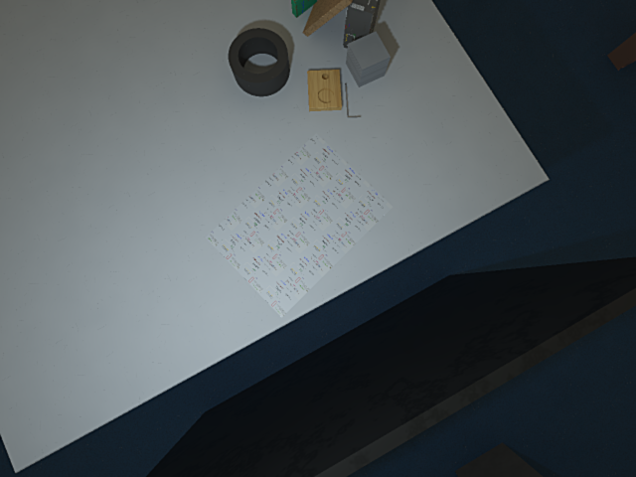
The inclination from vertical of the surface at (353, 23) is 0°.
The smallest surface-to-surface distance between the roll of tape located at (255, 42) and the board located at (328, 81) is 1.4 inches.
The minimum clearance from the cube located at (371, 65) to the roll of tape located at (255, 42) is 4.5 inches.
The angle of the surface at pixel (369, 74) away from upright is 0°.
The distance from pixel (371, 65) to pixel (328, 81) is 3.6 inches.
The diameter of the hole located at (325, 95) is 1.3 inches.
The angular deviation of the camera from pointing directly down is 8°.
